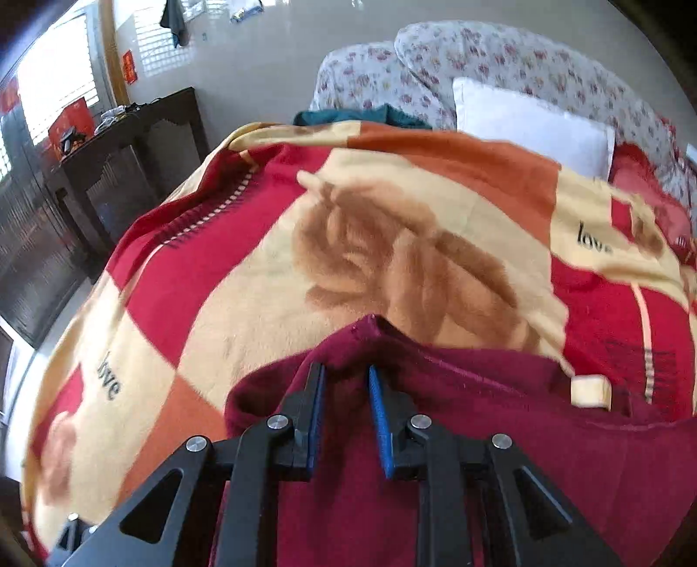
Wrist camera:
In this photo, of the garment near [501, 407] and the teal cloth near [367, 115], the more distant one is the teal cloth.
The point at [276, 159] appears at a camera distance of 26 centimetres.
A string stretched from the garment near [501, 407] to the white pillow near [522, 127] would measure 56 centimetres.
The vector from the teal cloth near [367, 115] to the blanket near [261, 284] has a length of 58 centimetres.
